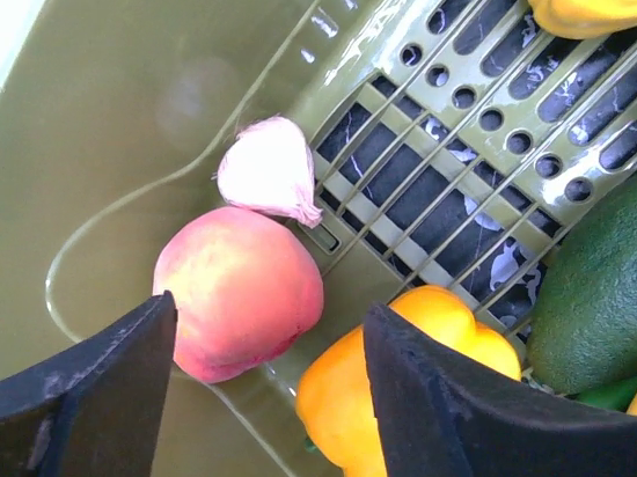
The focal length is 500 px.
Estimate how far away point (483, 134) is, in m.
0.223
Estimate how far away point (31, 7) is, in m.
0.131
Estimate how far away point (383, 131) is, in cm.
24.0
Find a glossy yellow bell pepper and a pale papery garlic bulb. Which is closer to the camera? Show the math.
Glossy yellow bell pepper: pixel (335, 411), depth ≈ 19.0 cm
Pale papery garlic bulb: pixel (263, 176), depth ≈ 22.0 cm
Depths: 19.0 < 22.0
Closer: glossy yellow bell pepper
